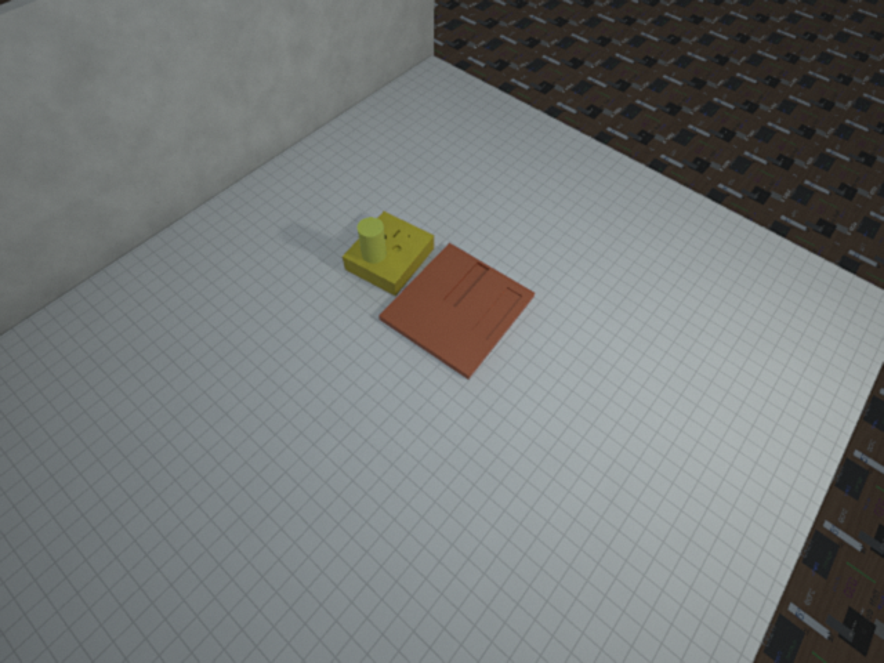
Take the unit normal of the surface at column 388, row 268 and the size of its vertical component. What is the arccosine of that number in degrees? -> ~0°
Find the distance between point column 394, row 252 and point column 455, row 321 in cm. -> ~15.9 cm
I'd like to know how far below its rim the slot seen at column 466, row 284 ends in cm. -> ~0.7 cm
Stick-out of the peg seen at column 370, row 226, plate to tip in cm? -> ~6.5 cm
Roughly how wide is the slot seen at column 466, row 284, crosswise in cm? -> ~2.5 cm
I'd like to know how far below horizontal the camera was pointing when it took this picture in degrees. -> ~59°
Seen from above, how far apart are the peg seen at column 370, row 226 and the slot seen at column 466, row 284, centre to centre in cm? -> ~16.1 cm
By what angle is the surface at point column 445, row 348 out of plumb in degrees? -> ~89°
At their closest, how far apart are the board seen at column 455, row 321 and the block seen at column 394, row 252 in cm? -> ~0.7 cm
